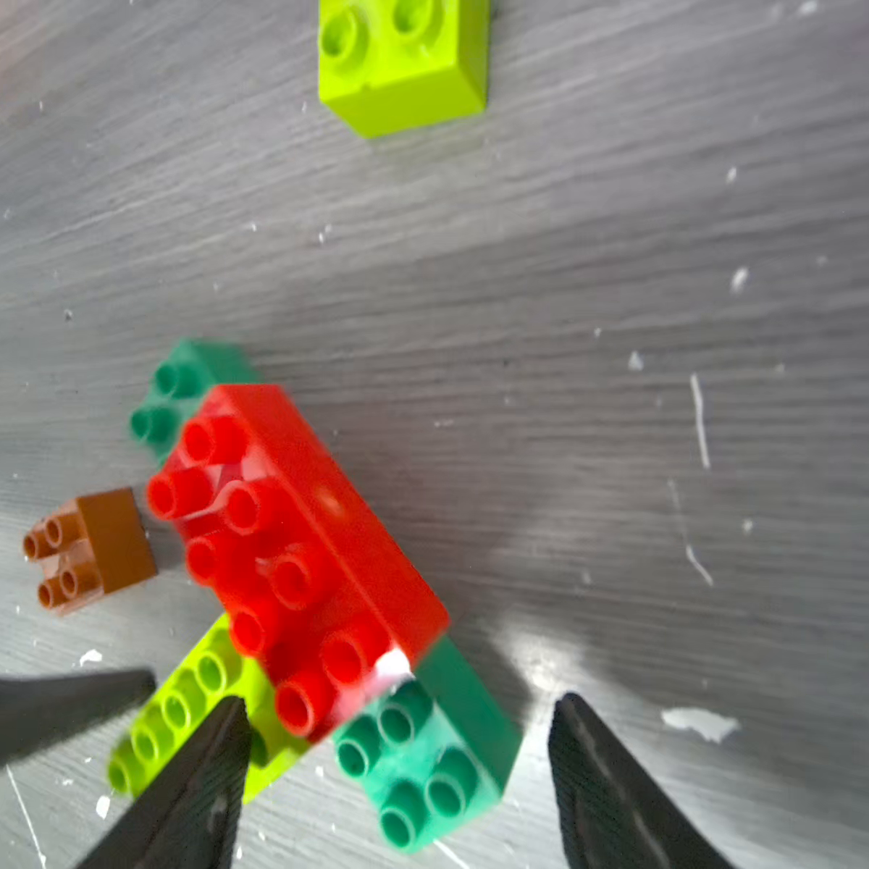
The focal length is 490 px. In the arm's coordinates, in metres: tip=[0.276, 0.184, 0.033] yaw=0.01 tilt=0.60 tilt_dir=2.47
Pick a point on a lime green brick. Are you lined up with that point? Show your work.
Lime green brick: at (402, 52)
Spot straight below the gripper: (427, 697)
Offset right in the picture ≈ -0.007 m
Offset up in the picture ≈ 0.119 m
Picture right, in the arm's axes = (cos(yaw), sin(yaw)) = (cos(0.01), sin(0.01)) = (1.000, 0.010)
Picture up, in the arm's axes = (-sin(yaw), cos(yaw)) = (-0.010, 1.000)
Move = offset right × picture right + offset up × picture up = -0.007 × (1.000, 0.010) + 0.119 × (-0.010, 1.000) = (-0.008, 0.119) m
New position = tip + move = (0.276, 0.184) + (-0.008, 0.119) = (0.268, 0.303) m
Length of the move = √((-0.008)² + 0.119²) = 0.119 m
Lined up (within 0.02 m)? 0.119 ≥ 0.02, so no
